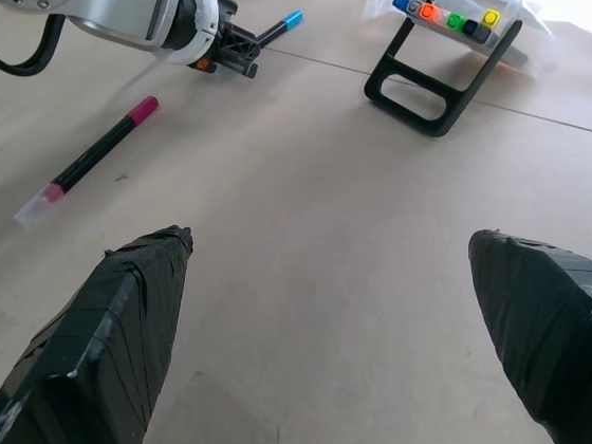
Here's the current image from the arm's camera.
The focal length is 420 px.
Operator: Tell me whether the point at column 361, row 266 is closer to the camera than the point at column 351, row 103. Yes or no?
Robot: yes
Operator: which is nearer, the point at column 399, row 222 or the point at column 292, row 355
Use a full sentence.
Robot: When the point at column 399, row 222 and the point at column 292, row 355 are compared by distance to the camera, the closer is the point at column 292, row 355.
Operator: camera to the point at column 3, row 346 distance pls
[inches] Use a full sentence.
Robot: Seen from the camera, the point at column 3, row 346 lies at a depth of 8.0 inches.
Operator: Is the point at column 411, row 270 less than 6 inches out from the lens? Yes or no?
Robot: no
